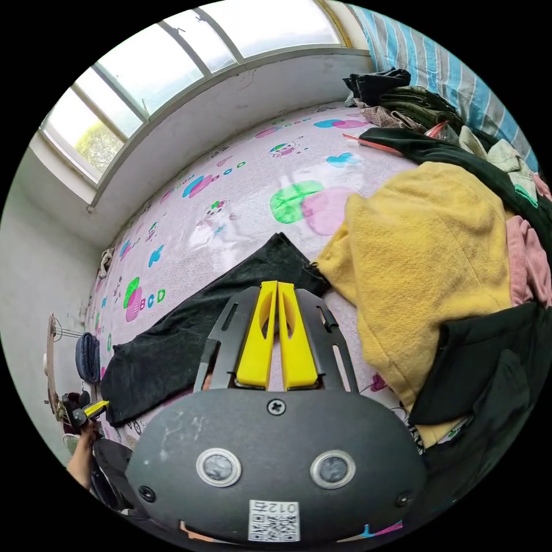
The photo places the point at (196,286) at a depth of 0.367 meters.
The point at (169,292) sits 0.404 meters from the camera.
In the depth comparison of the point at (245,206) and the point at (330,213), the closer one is the point at (330,213).
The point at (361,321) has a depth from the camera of 0.172 meters.
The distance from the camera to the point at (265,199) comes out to 0.398 meters.
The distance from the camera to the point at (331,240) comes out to 0.275 meters.
